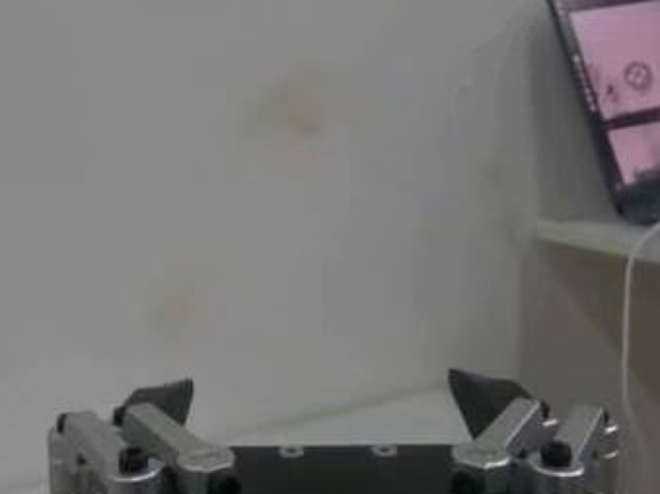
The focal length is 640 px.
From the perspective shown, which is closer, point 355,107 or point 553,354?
point 355,107

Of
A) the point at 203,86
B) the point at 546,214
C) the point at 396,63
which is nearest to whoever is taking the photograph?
the point at 203,86

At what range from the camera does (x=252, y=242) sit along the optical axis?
647mm

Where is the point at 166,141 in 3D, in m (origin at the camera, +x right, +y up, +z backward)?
(-0.158, 0.102, -0.609)

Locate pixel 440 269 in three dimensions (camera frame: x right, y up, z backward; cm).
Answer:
(12.1, -2.4, -71.5)

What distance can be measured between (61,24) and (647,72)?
1.958 ft

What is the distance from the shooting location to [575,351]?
0.78m

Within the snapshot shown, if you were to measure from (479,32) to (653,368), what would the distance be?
471 millimetres

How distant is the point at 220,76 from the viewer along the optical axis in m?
0.62

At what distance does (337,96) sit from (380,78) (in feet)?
0.17

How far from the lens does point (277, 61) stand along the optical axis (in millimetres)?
633

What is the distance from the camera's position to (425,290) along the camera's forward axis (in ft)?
2.34

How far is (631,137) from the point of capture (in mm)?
676

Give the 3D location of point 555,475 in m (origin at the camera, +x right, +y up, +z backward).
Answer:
(0.052, -0.052, -0.150)

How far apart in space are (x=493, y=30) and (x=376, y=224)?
0.808 ft

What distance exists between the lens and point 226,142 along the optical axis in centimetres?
62.7

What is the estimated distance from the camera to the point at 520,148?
0.73m

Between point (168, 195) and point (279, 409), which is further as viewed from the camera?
point (279, 409)

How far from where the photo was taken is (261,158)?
2.098ft

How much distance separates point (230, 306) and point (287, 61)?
0.827 feet

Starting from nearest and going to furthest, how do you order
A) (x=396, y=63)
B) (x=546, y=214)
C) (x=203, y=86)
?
1. (x=203, y=86)
2. (x=396, y=63)
3. (x=546, y=214)

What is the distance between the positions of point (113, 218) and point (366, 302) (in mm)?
276
